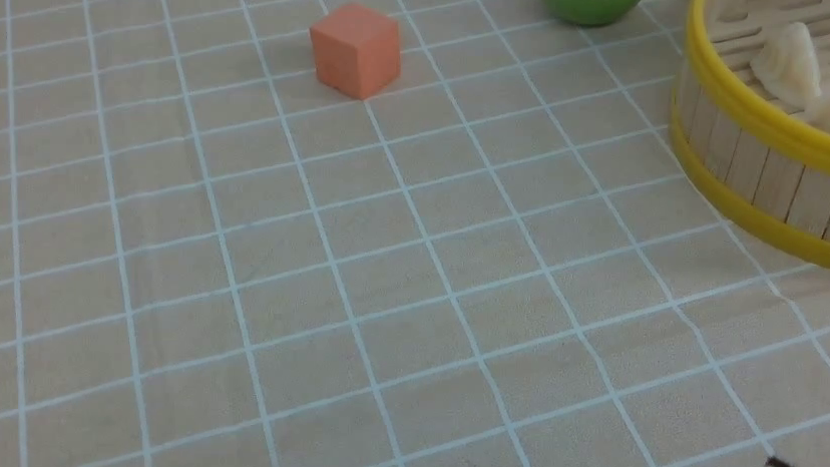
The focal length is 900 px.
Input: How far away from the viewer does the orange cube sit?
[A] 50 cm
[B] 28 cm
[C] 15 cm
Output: A
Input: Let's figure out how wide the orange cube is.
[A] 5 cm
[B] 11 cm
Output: A
